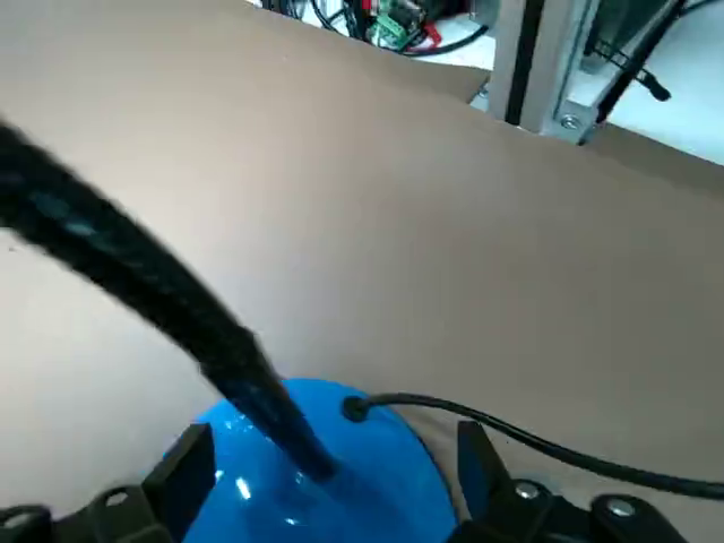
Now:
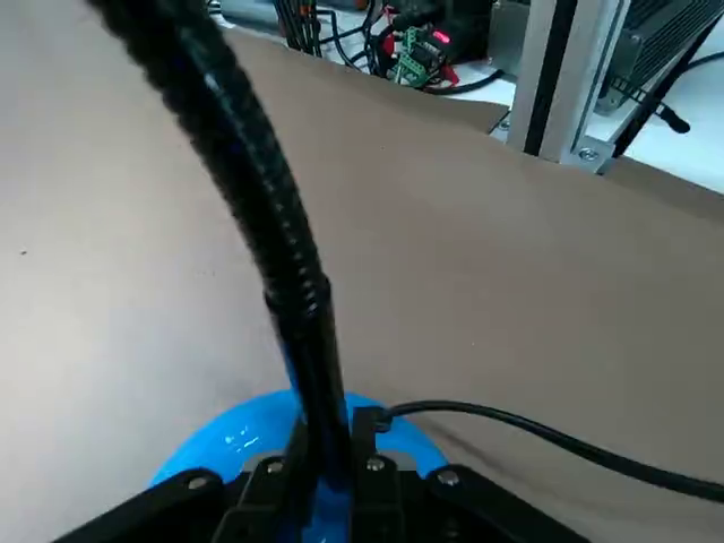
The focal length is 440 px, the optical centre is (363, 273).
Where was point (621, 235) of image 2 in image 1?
[599, 210]
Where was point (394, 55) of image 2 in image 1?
[372, 13]
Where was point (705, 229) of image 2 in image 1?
[683, 200]
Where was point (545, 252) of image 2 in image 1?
[522, 231]
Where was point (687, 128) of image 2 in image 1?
[668, 95]
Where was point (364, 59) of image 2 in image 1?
[342, 18]
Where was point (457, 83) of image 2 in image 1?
[439, 42]
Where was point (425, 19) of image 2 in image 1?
out of view
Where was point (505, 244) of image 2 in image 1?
[482, 224]
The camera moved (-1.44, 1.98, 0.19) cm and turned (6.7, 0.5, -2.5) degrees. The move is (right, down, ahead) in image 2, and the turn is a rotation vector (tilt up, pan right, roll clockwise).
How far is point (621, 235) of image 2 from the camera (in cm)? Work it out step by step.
In image 1: (599, 210)
Lens distortion: small
Without the rotation = (599, 210) rotated by (-6.7, -0.5, 2.5) degrees = (593, 272)
Disparity in y = 272 - 235 = 37 px
Pixels from centre = 272 - 273 = -1 px
Depth = (focal length × move down - pixels from centre × move ahead) / disparity = (440 × 1.98 - (-1) × 0.19) / 37 = (871.2 - (-0.19)) / 37 = 871.39 / 37 = 23.6 cm
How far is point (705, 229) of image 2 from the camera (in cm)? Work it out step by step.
In image 1: (683, 200)
Lens distortion: small
Without the rotation = (683, 200) rotated by (-6.7, -0.5, 2.5) degrees = (676, 266)
Disparity in y = 266 - 229 = 37 px
Pixels from centre = 266 - 273 = -7 px
Depth = (focal length × move down - pixels from centre × move ahead) / disparity = (440 × 1.98 - (-7) × 0.19) / 37 = (871.2 - (-1.33)) / 37 = 872.53 / 37 = 23.6 cm
